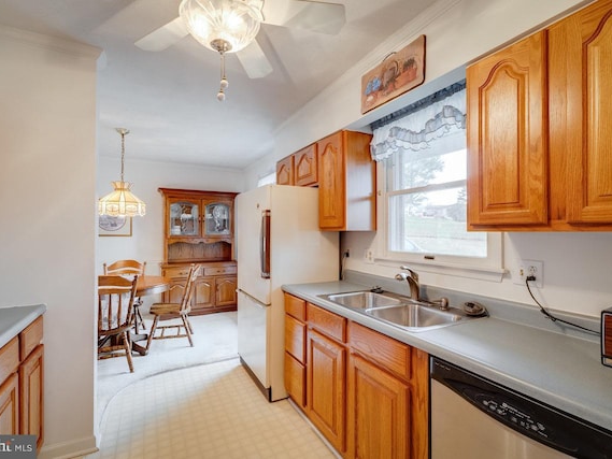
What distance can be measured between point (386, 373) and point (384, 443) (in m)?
0.32

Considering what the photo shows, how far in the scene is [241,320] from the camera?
2.87 metres

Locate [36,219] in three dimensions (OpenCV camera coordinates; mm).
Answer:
(-1541, -55, 1735)

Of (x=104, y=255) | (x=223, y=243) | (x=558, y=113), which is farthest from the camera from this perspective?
(x=223, y=243)

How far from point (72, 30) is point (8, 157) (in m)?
0.79

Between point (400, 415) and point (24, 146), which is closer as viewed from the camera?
point (400, 415)

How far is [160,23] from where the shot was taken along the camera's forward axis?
5.38 feet

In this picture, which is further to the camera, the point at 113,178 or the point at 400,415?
the point at 113,178

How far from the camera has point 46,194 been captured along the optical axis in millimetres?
1751

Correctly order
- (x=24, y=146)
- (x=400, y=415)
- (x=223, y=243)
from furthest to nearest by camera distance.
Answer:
(x=223, y=243), (x=24, y=146), (x=400, y=415)

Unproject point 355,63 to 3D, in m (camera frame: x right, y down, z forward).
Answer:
(0.33, -1.10, 2.01)

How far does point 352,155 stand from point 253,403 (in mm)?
2037

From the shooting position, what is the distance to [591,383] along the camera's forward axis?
88 cm

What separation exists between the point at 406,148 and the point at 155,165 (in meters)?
4.24

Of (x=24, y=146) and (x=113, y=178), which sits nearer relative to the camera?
(x=24, y=146)

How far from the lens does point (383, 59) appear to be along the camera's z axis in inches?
72.0

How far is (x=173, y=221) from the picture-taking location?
191 inches

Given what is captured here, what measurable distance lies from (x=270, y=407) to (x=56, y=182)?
2.06 meters

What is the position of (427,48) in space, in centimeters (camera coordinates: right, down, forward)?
(63, -94, 157)

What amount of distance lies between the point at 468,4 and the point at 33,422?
2988 millimetres

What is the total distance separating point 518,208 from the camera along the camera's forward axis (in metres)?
1.18

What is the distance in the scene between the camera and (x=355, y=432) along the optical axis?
1598 mm

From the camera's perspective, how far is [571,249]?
1.28 m
